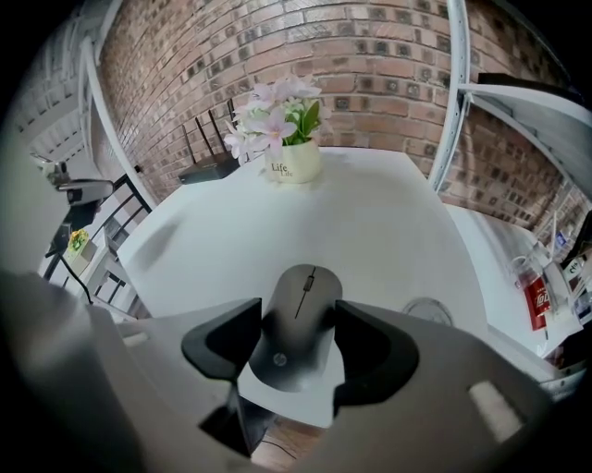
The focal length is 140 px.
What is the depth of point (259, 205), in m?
0.251
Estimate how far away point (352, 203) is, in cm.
21.8
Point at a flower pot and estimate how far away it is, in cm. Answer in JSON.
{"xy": [297, 164], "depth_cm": 25.6}
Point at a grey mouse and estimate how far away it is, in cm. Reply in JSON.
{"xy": [289, 358], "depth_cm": 6.8}
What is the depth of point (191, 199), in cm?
33.6
